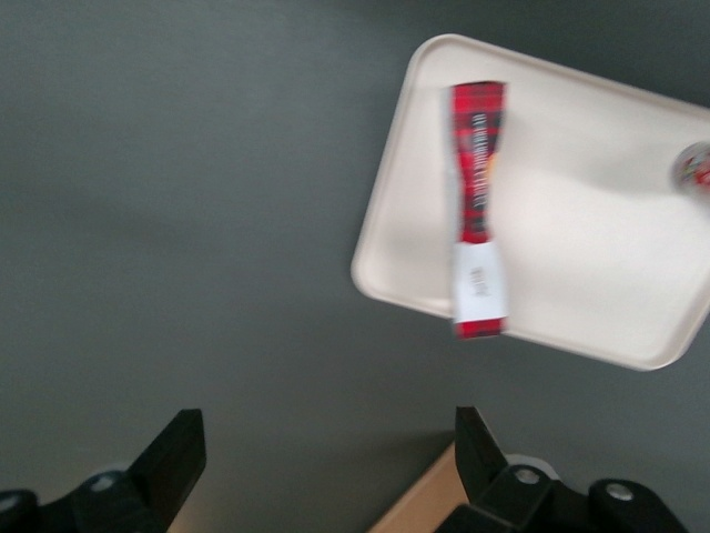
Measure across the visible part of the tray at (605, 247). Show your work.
Real span ~ 27.1 cm
Edge pixels: (516, 336), (590, 75)
Apparent span = sqrt((590 - 516)**2 + (336 - 75)**2) = 271 px
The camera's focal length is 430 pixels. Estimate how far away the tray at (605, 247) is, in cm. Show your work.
Depth = focal length * real span / apparent span = 430 * 27.1 / 271 = 43.0 cm
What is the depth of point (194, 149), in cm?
43.7
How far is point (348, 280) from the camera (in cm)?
47.6
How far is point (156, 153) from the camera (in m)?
0.44
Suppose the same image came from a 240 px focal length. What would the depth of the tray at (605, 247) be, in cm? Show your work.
Depth = focal length * real span / apparent span = 240 * 27.1 / 271 = 24.0 cm
